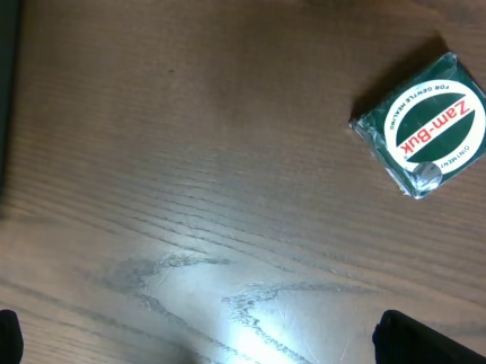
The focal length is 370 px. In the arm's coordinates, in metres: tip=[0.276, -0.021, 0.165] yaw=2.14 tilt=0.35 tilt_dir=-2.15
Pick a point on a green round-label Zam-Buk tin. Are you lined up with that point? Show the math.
Green round-label Zam-Buk tin: at (435, 125)
Going straight down, the gripper lands at: (228, 216)
Error right in the image: about 0.122 m
Error up in the image: about 0.064 m
Image right, in the arm's axes = (cos(yaw), sin(yaw)) = (cos(2.14), sin(2.14)) = (-0.539, 0.842)
Image up, in the arm's axes = (-sin(yaw), cos(yaw)) = (-0.842, -0.539)
Move = error right * image right + error up * image up = 0.122 * (-0.539, 0.842) + 0.064 * (-0.842, -0.539) = (-0.120, 0.068) m
Target = tip + move = (0.276, -0.021) + (-0.120, 0.068) = (0.156, 0.047) m
Distance to move = sqrt((-0.120)^2 + 0.068^2) = 0.138 m
Lined up (within 0.02 m)? 0.138 >= 0.02, so no
